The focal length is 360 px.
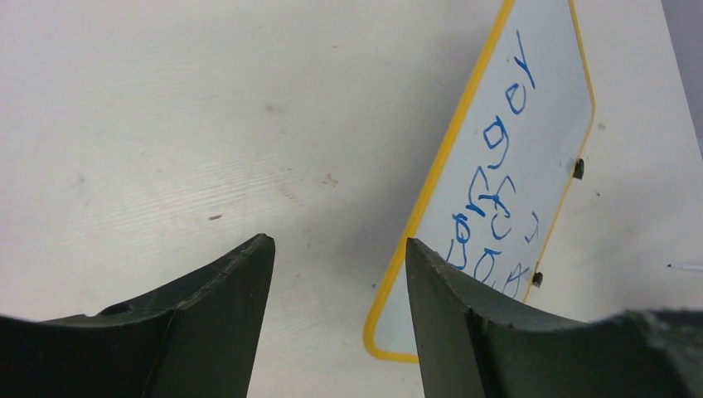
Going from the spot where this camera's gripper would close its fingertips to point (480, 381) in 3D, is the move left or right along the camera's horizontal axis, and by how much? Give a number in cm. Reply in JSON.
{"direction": "right", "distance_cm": 2.8}

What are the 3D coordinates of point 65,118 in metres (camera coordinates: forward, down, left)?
(0.333, -0.080, 0.267)

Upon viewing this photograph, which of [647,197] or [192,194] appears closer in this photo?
[192,194]

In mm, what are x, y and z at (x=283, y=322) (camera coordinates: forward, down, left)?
(377, 125, 70)

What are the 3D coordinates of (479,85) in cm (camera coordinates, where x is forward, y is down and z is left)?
(25.2, -8.3, -9.2)

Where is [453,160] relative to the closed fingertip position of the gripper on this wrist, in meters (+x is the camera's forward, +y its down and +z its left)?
(0.101, -0.047, -0.077)

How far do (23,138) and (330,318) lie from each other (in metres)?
0.340

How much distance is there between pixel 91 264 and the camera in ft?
1.093

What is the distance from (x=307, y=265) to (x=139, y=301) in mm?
311

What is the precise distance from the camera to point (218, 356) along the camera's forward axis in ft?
0.297

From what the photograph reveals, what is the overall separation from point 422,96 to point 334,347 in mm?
307

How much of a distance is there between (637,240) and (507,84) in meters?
0.403

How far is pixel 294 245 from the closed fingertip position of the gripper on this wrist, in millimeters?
242

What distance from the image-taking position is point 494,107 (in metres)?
0.274

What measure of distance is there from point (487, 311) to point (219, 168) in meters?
0.340

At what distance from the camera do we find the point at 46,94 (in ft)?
1.083

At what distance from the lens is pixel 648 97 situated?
532 millimetres

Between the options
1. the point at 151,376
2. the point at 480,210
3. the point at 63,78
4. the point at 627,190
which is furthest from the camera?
the point at 627,190

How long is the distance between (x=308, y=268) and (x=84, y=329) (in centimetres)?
34.5

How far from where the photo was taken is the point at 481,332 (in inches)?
2.47

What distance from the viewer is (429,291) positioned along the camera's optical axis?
10.1 centimetres

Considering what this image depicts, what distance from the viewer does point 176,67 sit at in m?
0.360

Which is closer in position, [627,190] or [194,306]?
[194,306]

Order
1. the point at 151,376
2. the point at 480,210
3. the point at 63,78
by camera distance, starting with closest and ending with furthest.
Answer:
the point at 151,376 < the point at 480,210 < the point at 63,78

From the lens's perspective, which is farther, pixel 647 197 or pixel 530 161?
pixel 647 197

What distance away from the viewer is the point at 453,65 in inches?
17.51

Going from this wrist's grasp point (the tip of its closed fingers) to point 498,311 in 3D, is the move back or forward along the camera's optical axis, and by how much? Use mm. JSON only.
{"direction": "back", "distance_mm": 75}
